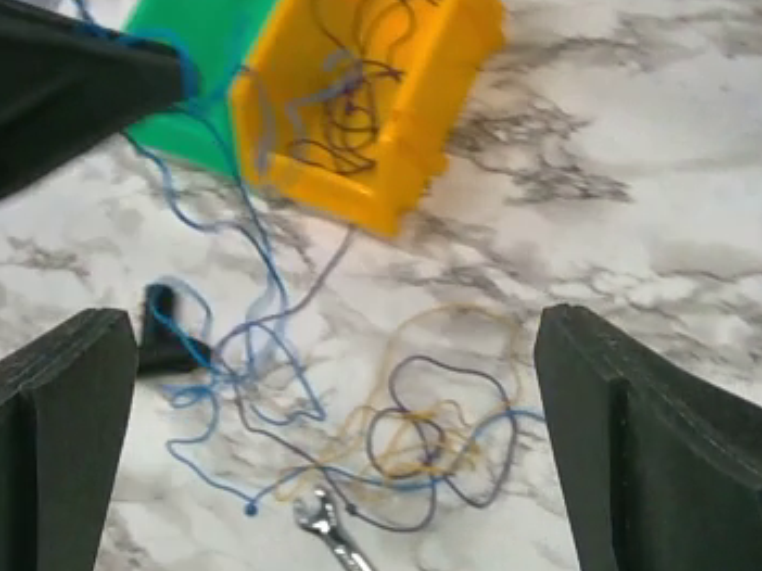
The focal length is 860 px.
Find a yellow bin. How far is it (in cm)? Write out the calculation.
Location: (374, 42)
Opposite edges: (271, 13), (460, 101)
Span in the image = √((460 − 271)² + (101 − 13)²) = 208 px
True span ≈ 13.0 cm
Depth = focal length × true span / span in the image = 860 × 13.0 / 208 = 53.8 cm
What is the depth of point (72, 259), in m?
0.649
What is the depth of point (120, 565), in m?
0.535
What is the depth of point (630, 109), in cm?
49.6
